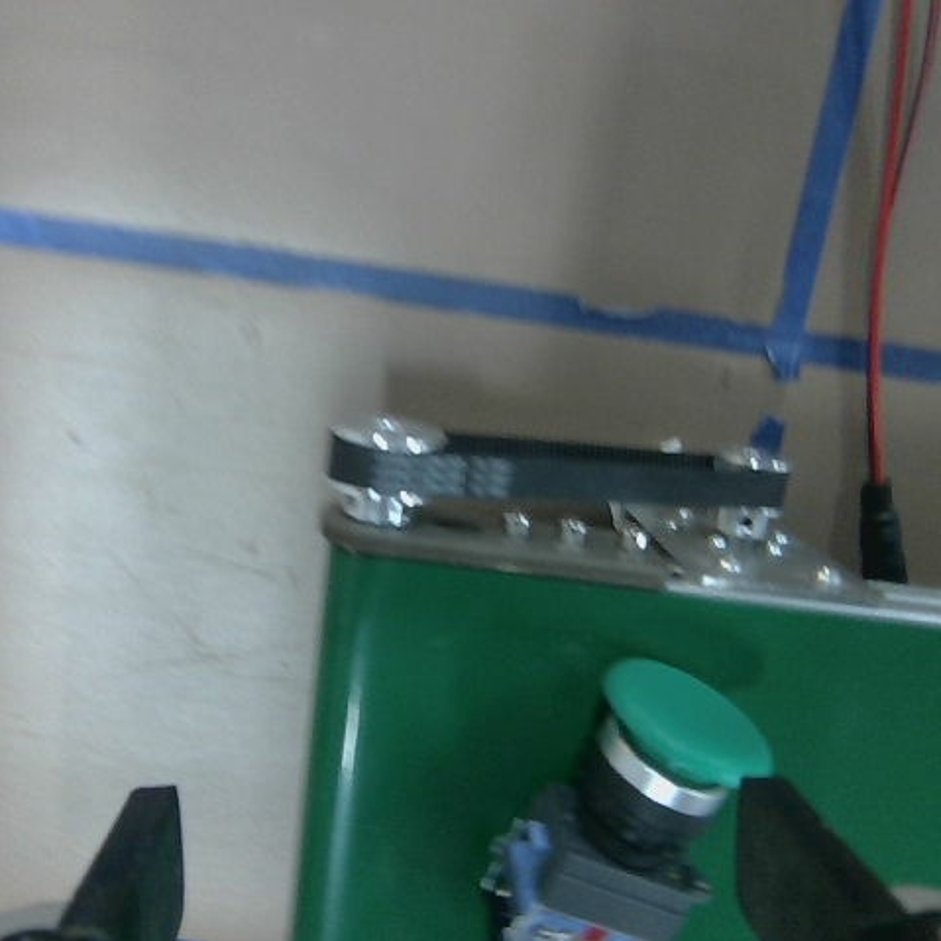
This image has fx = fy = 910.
After a 6 centimetres push forward along its pointing axis, is the end effector still shy of the green button at 682,725?
No

Where does the green button at 682,725 sit, left or right, with respect to the gripper?
right

